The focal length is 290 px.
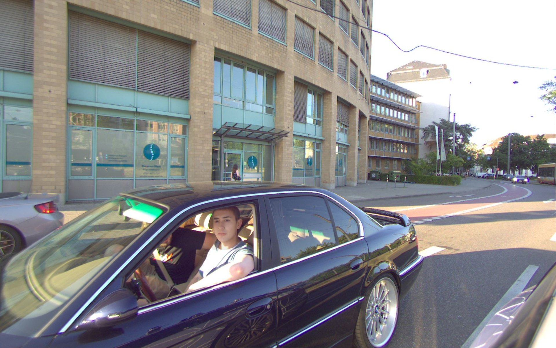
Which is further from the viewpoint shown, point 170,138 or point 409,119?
point 409,119

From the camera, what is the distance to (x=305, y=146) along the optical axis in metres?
22.4

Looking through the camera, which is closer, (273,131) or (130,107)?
(130,107)

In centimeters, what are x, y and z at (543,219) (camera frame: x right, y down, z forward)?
(926, 160, 987)

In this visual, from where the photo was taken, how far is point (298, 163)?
62.1ft

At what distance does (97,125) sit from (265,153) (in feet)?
28.1

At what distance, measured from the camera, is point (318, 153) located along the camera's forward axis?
832 inches

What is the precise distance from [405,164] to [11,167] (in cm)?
5798

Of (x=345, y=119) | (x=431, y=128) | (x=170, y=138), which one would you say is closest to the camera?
(x=170, y=138)

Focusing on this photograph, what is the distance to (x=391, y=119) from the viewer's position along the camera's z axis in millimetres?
50795

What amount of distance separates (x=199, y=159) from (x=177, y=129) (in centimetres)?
345

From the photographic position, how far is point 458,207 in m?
13.1

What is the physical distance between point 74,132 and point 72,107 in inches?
34.9

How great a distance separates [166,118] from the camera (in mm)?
12772

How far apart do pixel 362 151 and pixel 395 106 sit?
27287 millimetres

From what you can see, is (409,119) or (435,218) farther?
(409,119)

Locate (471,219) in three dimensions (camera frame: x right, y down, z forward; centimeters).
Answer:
(641, 154, 935)

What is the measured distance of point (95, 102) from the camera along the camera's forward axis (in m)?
10.9

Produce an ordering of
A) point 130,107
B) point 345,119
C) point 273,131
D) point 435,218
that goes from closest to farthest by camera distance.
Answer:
point 435,218
point 130,107
point 273,131
point 345,119

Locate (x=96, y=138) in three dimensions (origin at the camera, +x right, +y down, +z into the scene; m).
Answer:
(-6.93, -1.22, 11.24)

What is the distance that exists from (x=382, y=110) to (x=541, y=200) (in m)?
39.7

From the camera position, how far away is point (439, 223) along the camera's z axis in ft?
28.3

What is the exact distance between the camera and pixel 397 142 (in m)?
53.7
